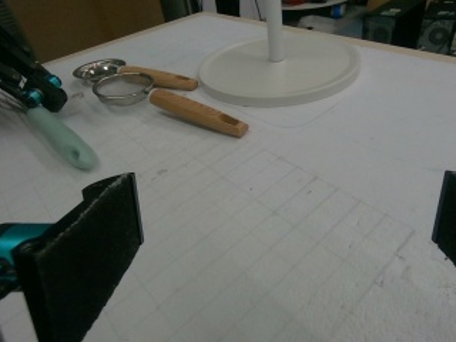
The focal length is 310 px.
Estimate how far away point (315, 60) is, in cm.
38.6
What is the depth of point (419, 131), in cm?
27.2
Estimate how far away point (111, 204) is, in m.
0.074
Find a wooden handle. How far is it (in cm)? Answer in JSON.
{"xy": [200, 114], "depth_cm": 30.5}
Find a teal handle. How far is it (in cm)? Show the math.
Pixel: (67, 144)
Edges: (53, 146), (69, 128)
Apparent size = √((69 − 53)² + (146 − 128)²) = 24 px
Physical size ≈ 2.3 cm
Distance = focal length × physical size / apparent size = 310 × 2.3 / 24 = 29.7 cm
